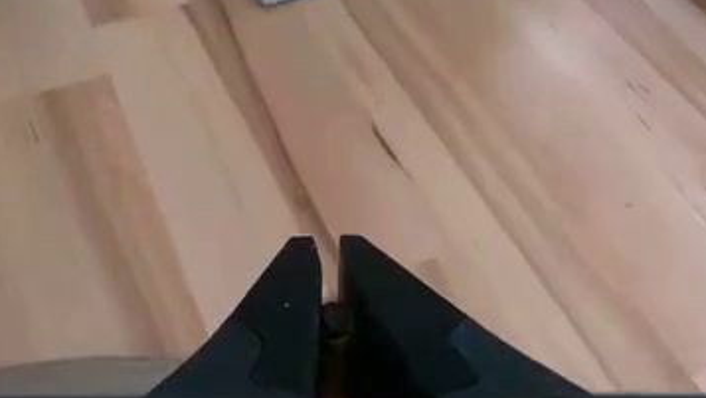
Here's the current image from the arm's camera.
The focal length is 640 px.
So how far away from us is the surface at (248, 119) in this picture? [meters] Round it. 0.25
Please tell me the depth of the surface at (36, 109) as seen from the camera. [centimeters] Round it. 24
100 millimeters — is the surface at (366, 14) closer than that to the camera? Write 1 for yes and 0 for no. 0
